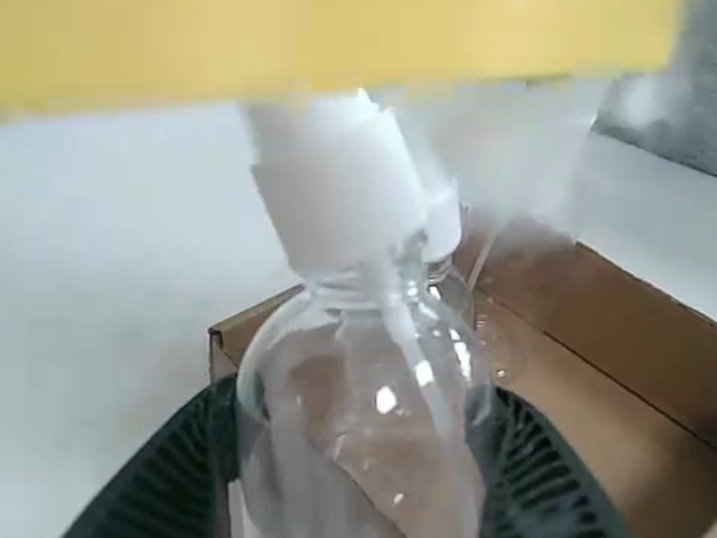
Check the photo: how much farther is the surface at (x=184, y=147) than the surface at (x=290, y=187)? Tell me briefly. 0.324 m, approximately.
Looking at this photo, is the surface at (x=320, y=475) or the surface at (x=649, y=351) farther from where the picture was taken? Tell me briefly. The surface at (x=649, y=351) is farther.
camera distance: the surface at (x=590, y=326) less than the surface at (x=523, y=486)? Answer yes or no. no
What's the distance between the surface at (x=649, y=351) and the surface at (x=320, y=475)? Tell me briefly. Close to 0.216 m.
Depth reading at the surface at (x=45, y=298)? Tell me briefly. Depth: 0.303 m.
